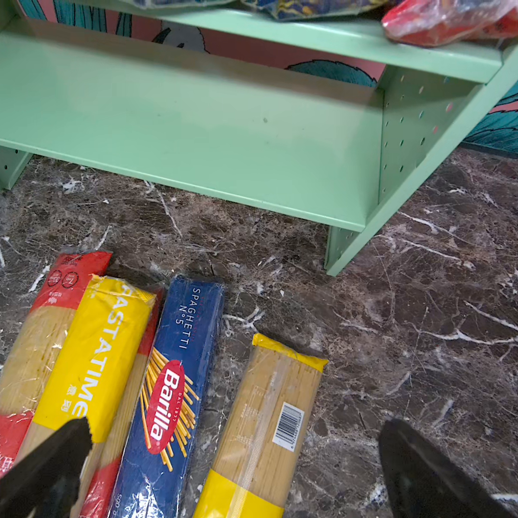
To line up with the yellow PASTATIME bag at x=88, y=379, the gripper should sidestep left.
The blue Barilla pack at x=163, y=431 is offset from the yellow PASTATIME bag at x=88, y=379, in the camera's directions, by 71 mm right, 50 mm down and 6 mm forward.
